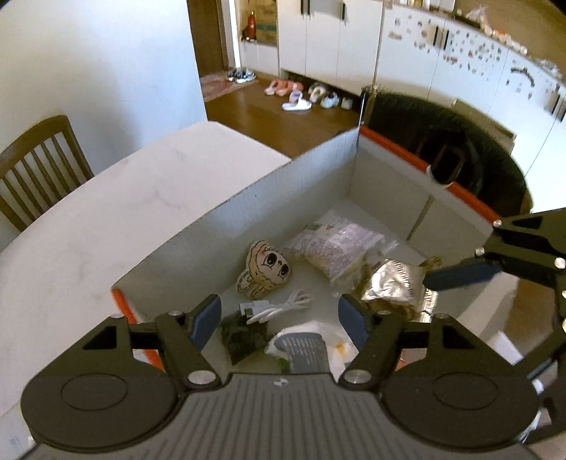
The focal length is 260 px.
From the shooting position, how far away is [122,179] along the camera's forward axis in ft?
1.27

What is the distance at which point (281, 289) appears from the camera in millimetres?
272

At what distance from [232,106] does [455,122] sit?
202.4 centimetres

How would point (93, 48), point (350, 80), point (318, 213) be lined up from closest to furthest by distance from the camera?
point (318, 213)
point (93, 48)
point (350, 80)

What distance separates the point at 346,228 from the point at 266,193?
8.2 centimetres

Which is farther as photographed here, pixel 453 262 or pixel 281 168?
pixel 453 262

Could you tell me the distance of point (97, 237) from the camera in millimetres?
318

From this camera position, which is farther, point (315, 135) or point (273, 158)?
point (315, 135)

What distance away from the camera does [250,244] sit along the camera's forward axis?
25.4cm

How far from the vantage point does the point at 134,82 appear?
0.83 meters

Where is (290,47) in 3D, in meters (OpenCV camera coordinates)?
(0.088, -1.663, 1.921)

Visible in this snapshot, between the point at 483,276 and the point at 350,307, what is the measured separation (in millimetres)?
99

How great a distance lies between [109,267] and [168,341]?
0.911 ft

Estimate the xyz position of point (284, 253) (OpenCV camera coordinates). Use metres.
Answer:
(0.004, 0.018, 0.278)

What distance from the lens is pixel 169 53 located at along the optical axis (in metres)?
0.85

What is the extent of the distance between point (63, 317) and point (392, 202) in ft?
1.43

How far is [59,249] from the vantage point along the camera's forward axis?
0.31 metres

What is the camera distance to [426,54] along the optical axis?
46.15 inches

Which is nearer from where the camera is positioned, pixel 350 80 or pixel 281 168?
pixel 281 168

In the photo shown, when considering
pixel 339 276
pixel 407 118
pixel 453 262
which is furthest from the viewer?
pixel 407 118

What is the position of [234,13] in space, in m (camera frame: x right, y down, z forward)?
(-0.473, -2.312, 2.006)

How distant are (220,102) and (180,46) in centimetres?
134.3

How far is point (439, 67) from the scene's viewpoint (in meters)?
1.17
